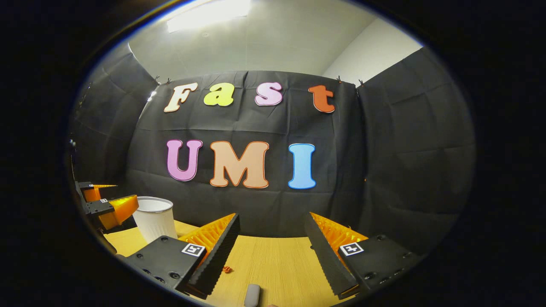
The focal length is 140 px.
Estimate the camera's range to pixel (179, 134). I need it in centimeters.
78.4 centimeters
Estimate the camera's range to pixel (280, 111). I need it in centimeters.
80.0 centimeters
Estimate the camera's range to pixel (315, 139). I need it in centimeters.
78.1 centimeters
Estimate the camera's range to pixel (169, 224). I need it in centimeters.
38.0 centimeters
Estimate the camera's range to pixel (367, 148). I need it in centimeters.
81.3 centimeters
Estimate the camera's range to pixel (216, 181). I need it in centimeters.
72.4 centimeters
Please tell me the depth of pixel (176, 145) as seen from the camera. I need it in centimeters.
76.4 centimeters
